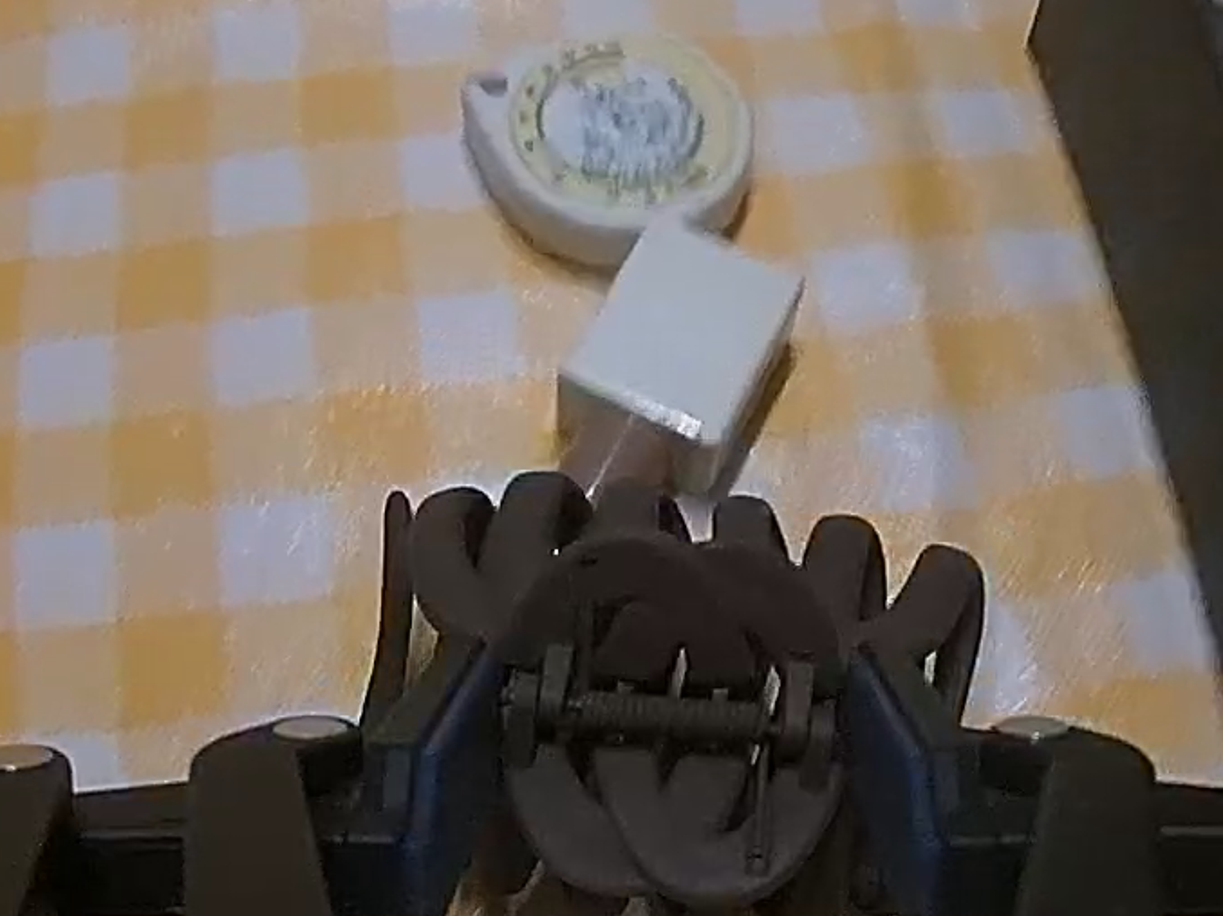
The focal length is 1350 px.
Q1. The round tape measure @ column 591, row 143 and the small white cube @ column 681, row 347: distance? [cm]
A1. 5.0 cm

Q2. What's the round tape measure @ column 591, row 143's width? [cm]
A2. 5.5 cm

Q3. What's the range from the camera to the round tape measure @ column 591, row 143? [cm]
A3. 26.1 cm

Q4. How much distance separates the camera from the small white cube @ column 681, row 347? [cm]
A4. 23.5 cm

